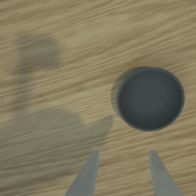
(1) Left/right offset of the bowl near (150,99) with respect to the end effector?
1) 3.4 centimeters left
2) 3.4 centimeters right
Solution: 2
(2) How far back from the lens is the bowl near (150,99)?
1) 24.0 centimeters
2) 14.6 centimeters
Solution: 1
